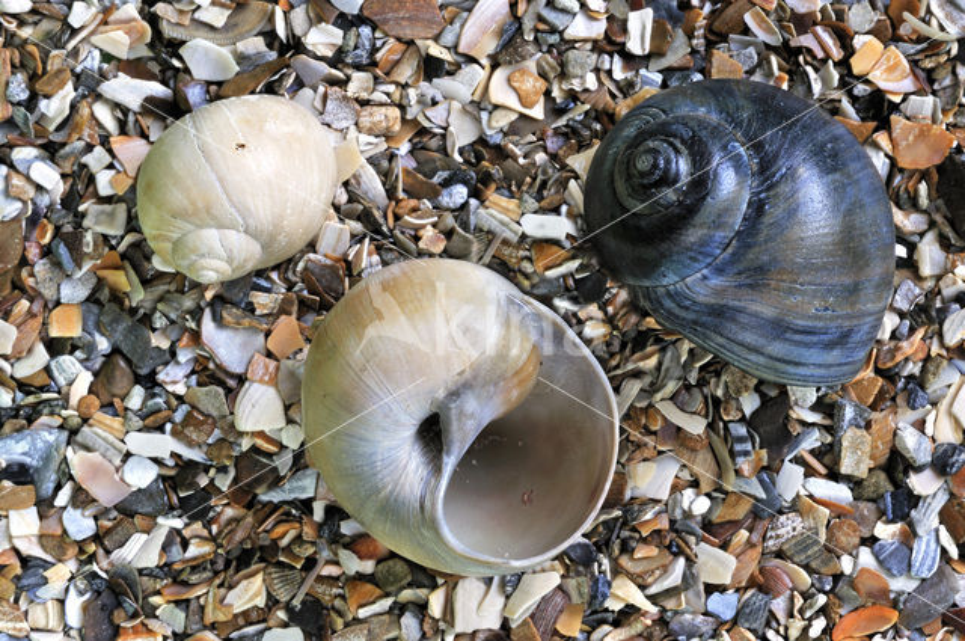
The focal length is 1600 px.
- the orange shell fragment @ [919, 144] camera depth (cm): 15.8
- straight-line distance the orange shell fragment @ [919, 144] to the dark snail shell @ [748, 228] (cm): 2.8
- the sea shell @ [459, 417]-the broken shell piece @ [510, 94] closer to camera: sea shell
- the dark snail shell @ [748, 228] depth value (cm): 14.1
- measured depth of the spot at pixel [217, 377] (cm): 15.2
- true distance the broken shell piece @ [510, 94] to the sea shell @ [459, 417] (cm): 3.7
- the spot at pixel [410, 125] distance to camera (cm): 15.5
